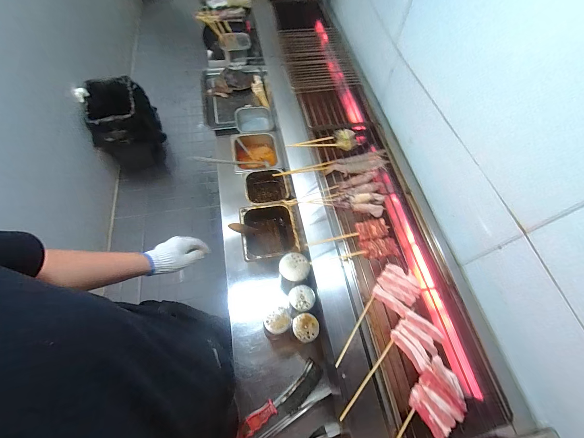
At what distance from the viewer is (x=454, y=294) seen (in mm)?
580

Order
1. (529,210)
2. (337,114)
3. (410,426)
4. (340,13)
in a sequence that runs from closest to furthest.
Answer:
(410,426) < (529,210) < (337,114) < (340,13)

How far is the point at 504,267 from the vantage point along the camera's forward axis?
2.020 feet

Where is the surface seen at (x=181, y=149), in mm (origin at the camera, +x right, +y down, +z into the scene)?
(-828, -515, 1976)

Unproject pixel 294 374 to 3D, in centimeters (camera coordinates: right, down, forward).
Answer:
(0.7, 39.5, 67.2)

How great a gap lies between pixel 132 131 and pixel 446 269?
5.373ft

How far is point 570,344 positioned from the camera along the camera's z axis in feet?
1.778

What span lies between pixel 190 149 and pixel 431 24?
1712mm

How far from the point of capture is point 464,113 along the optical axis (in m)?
0.787

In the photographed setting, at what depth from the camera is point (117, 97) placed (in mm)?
1580

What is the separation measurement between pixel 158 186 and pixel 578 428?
198.2 cm

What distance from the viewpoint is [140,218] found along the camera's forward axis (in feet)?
5.372

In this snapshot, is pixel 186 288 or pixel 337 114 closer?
pixel 337 114

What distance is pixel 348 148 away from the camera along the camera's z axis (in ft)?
2.366

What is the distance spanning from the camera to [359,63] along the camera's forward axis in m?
0.896

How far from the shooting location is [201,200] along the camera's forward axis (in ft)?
5.752

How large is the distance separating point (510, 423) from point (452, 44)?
0.866 meters

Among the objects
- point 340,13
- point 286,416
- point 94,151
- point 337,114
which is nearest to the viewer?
point 286,416

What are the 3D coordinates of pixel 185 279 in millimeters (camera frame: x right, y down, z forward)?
(-609, 347, 1514)

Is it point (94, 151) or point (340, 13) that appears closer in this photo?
point (340, 13)

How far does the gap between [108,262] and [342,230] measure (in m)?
0.512

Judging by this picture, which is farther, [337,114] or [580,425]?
[337,114]

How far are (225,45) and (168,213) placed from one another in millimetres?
1026
